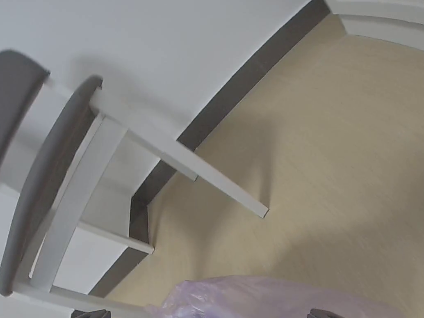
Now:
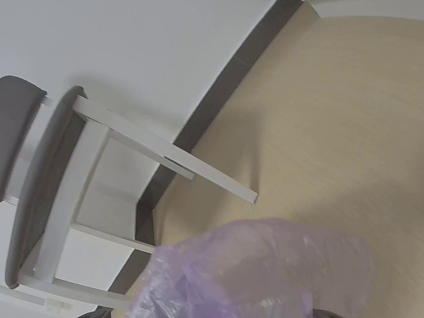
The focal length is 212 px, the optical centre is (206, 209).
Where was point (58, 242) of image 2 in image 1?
[60, 249]
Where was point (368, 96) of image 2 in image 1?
[392, 128]
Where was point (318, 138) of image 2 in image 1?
[337, 162]
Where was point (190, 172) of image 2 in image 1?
[193, 174]
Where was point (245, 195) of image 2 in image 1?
[254, 208]
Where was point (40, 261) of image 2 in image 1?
[38, 265]
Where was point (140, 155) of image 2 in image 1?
[143, 150]
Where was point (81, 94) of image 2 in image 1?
[99, 87]
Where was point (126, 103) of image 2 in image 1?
[133, 92]
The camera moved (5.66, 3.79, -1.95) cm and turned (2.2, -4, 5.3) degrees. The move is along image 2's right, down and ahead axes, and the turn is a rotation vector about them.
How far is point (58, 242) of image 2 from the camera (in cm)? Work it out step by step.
Match in image 1: (60, 249)
Lens distortion: too large to triangulate
Estimated depth ~ 33.0 cm
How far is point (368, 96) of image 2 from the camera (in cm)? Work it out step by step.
Match in image 1: (392, 128)
Lens distortion: too large to triangulate
Estimated depth ~ 32.3 cm
